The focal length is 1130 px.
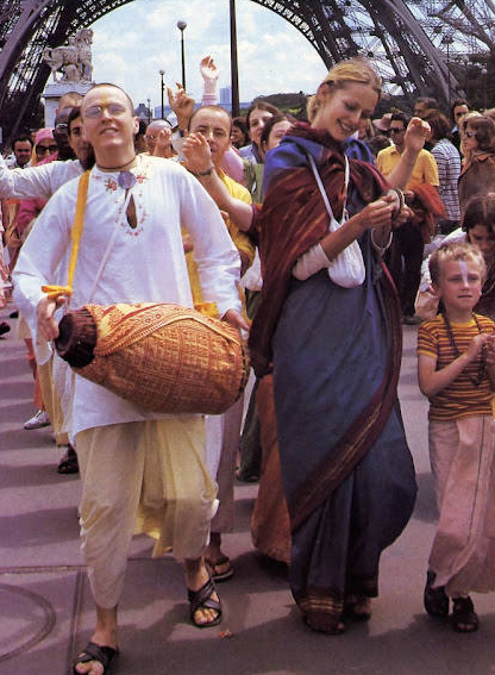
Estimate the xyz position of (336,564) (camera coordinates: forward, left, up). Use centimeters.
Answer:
(357, -28, -72)

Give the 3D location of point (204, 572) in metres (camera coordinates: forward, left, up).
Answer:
(3.78, 0.15, -0.78)

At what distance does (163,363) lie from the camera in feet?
10.4

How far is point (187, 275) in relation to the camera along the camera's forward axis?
141 inches

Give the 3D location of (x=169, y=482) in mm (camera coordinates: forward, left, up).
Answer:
(3450, 238, -444)

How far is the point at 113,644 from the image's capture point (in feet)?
11.1

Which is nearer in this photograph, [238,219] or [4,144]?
[238,219]

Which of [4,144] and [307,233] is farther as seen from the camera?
[4,144]

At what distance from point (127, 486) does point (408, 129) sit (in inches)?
62.4

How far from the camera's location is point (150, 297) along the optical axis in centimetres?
346

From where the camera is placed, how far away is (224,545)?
454 cm

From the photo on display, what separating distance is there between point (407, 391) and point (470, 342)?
376 cm

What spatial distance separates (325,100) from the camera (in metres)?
3.76

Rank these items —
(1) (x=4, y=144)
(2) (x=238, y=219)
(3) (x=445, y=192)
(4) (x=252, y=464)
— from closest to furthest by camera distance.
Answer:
(2) (x=238, y=219), (4) (x=252, y=464), (3) (x=445, y=192), (1) (x=4, y=144)

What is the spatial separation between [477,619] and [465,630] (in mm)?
71

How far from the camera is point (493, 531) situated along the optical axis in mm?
3665

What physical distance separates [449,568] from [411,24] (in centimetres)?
3237

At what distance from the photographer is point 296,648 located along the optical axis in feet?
11.4

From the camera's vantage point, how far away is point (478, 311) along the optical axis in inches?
178

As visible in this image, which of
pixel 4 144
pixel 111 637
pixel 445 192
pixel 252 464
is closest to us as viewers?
pixel 111 637

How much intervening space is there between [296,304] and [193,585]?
992 mm

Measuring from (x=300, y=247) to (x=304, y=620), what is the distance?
1217mm
